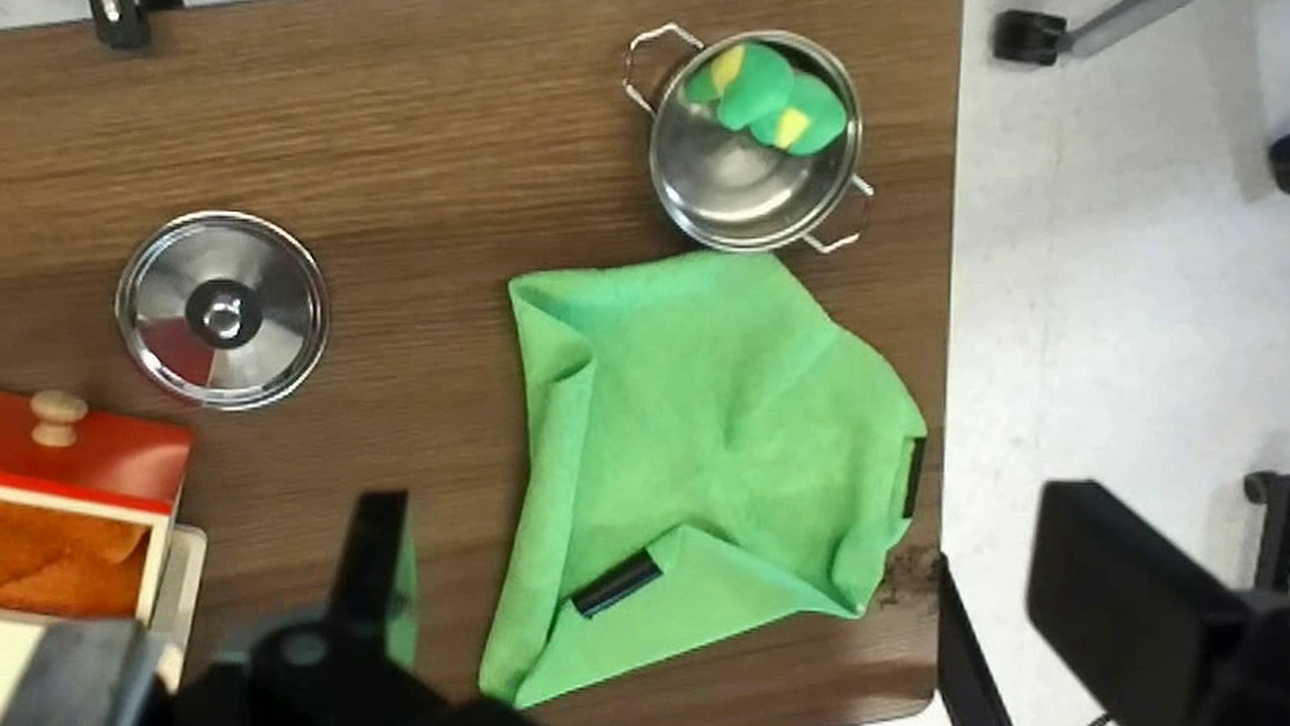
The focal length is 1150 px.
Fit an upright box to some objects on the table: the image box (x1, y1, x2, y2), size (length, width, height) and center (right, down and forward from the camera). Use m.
1. silver metal pot: [622, 22, 875, 254]; [0.108, 0.092, 0.023]; [0.045, -0.100, 0.525] m
2. silver pot lid: [116, 210, 329, 411]; [0.092, 0.087, 0.016]; [-0.191, -0.024, 0.513] m

